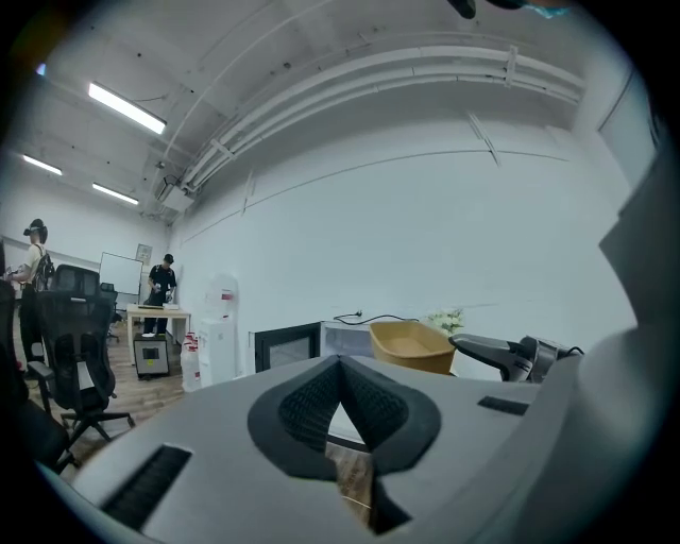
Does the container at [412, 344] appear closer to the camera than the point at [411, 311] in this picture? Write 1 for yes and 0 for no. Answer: 1
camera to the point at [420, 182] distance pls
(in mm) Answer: The point at [420, 182] sits about 1081 mm away.
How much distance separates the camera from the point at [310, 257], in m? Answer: It's 1.359 m away.
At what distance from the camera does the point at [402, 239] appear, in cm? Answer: 107.5 cm or so.
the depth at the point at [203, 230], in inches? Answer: 99.8 in.
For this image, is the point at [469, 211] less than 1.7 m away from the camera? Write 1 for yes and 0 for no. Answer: 1
